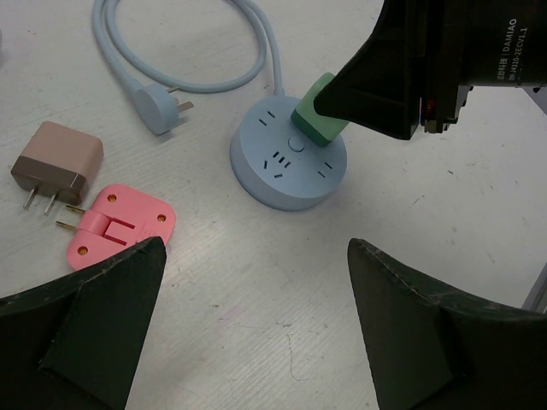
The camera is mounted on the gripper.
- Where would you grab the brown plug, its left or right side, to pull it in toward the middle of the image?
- right
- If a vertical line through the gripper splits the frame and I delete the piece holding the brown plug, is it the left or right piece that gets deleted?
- left
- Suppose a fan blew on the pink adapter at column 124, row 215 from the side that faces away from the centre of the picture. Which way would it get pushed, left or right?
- right
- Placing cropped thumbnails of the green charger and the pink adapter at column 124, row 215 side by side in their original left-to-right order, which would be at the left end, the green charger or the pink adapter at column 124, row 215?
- the pink adapter
